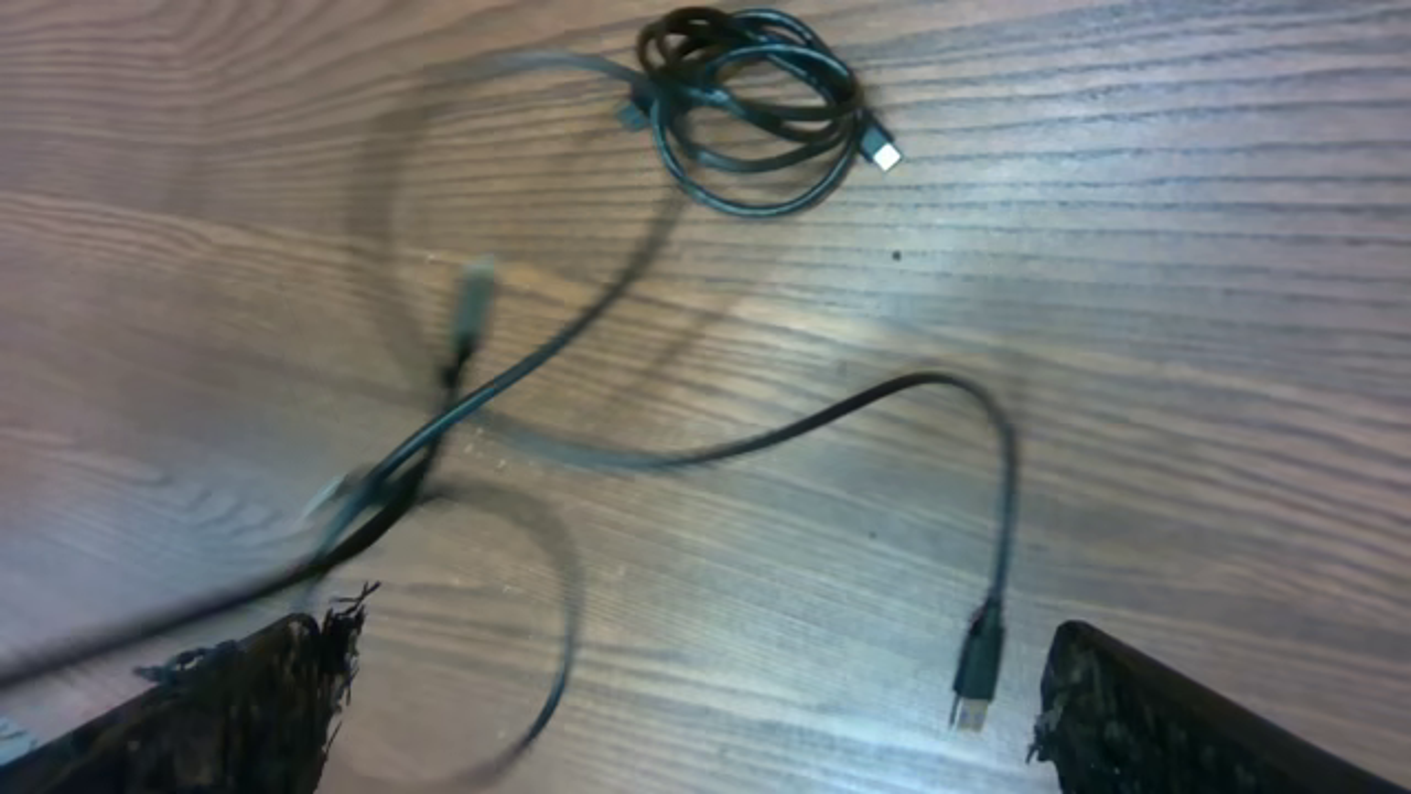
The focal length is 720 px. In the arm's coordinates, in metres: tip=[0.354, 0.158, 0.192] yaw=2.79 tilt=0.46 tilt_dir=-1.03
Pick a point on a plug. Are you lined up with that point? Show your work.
Plug: pixel (977, 671)
Where the gripper would land: (884, 417)
Gap right in the picture ≈ 0.040 m
Gap up in the picture ≈ -0.096 m
Picture right, in the arm's axes = (cos(yaw), sin(yaw)) = (cos(2.79), sin(2.79)) = (-0.939, 0.344)
Picture up, in the arm's axes = (-sin(yaw), cos(yaw)) = (-0.344, -0.939)
Move = gap right × picture right + gap up × picture up = 0.040 × (-0.939, 0.344) + (-0.096) × (-0.344, -0.939) = (-0.005, 0.104) m
New position = tip + move = (0.354, 0.158) + (-0.005, 0.104) = (0.349, 0.262) m
Length of the move = √((-0.005)² + 0.104²) = 0.104 m
Lined up (within 0.02 m)? 0.104 ≥ 0.02, so no
